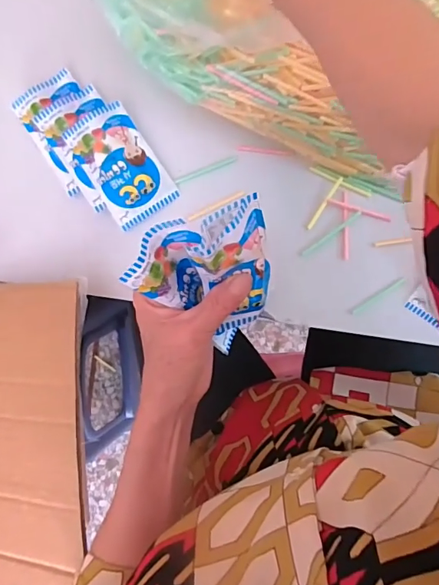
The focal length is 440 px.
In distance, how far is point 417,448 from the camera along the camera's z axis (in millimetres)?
276

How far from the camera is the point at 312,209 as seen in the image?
1.383ft

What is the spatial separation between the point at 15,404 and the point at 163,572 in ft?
0.726

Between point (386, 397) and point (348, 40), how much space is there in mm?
400

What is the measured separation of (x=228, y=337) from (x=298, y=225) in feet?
0.422

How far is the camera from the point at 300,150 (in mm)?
400

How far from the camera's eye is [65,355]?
37.7 centimetres

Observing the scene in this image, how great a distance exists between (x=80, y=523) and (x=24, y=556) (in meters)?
0.076

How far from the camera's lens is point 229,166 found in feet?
1.374

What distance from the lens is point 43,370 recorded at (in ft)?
1.286

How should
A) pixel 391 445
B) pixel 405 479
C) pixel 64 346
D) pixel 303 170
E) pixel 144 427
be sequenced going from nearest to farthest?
pixel 405 479
pixel 391 445
pixel 144 427
pixel 64 346
pixel 303 170

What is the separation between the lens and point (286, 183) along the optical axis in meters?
0.419

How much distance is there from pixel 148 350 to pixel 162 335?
1.6cm

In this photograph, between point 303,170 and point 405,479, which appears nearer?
point 405,479

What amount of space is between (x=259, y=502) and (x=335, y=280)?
0.219 m

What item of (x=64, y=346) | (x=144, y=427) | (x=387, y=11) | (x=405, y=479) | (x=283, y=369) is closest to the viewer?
(x=387, y=11)

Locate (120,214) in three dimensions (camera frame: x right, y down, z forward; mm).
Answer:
(-94, -74, 417)

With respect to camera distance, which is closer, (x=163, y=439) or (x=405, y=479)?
(x=405, y=479)

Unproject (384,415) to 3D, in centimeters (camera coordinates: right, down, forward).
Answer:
(17.0, 12.7, 45.4)

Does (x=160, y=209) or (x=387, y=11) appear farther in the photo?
(x=160, y=209)

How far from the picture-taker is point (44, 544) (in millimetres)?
390

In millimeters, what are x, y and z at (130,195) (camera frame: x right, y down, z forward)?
(-84, -91, 413)

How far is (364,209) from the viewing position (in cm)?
41.4
